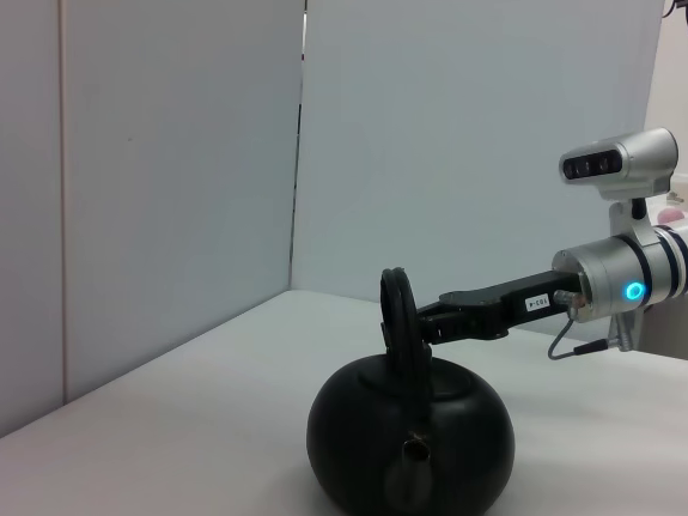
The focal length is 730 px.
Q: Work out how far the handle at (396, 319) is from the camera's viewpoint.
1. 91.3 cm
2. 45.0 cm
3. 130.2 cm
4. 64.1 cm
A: 2
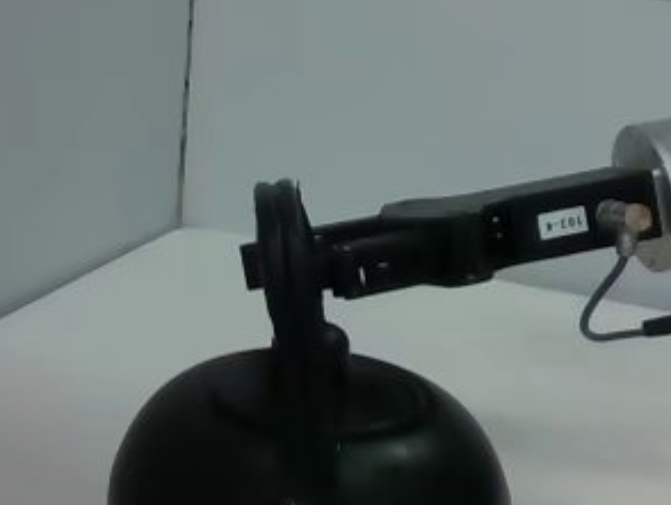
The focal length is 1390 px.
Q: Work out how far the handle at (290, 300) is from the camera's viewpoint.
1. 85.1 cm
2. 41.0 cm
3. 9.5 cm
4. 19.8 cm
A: 2
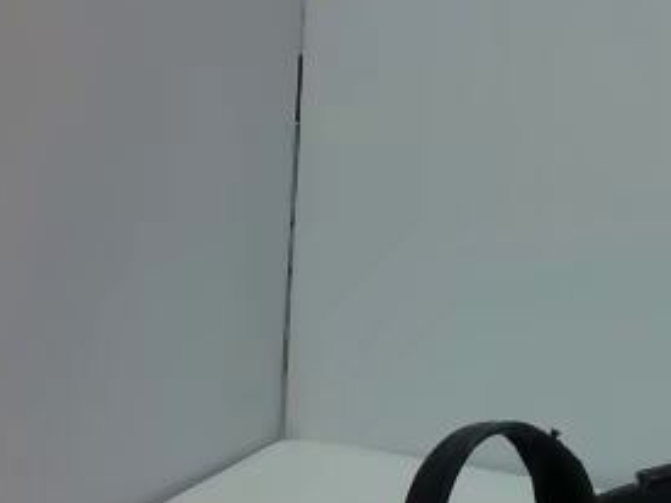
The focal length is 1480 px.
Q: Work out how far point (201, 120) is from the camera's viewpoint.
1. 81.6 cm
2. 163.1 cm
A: 1
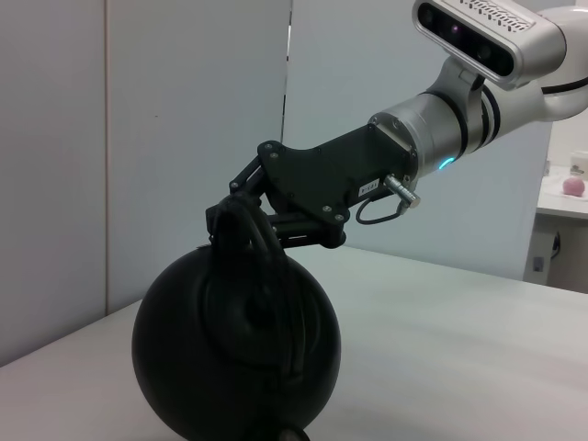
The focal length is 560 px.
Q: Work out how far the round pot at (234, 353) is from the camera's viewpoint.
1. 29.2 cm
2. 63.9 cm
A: 1
